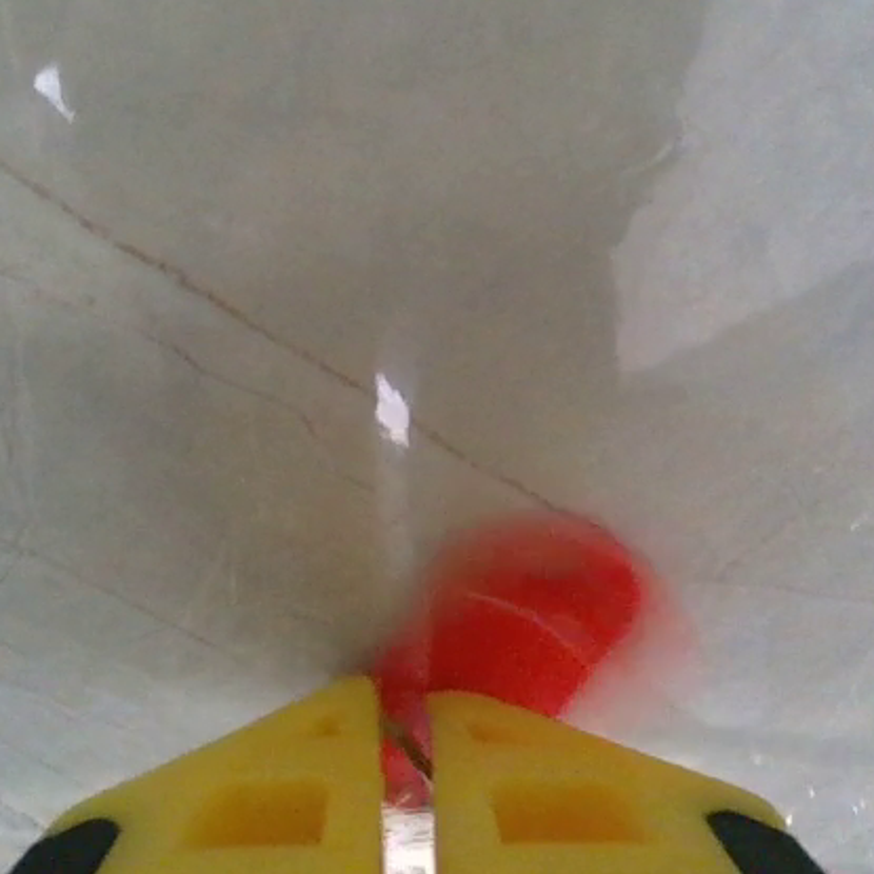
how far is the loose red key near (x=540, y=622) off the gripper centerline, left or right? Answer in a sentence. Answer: Measured left/right from the fingertips, the loose red key near (x=540, y=622) sits 14 millimetres to the right.
